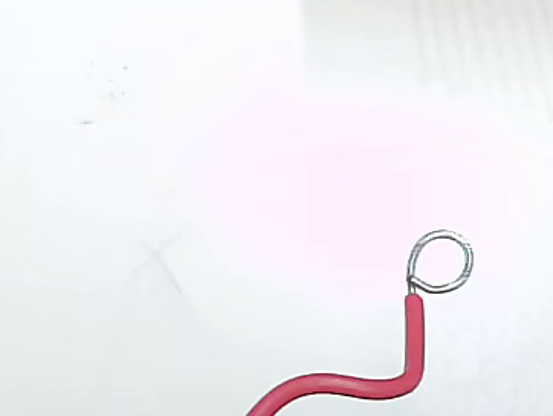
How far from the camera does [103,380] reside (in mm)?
237

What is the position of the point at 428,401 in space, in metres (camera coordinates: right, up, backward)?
(0.034, -0.043, -0.233)

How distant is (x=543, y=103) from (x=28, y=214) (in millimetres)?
135

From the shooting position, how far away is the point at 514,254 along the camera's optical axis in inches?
9.80

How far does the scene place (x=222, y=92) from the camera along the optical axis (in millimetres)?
272

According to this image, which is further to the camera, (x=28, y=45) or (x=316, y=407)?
(x=28, y=45)

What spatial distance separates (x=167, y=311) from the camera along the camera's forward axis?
0.802 ft

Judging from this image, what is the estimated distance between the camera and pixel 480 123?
26.6cm

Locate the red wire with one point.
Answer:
[326, 390]

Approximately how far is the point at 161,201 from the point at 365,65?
0.065 metres

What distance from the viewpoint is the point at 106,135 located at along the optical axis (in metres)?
0.267

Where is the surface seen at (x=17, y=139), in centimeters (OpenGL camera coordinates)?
(-6.8, 1.8, -26.7)

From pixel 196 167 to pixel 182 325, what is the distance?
0.042m

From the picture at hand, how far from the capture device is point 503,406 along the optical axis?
9.13 inches

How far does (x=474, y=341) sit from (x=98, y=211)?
0.096m

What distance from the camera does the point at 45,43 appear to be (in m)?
0.282
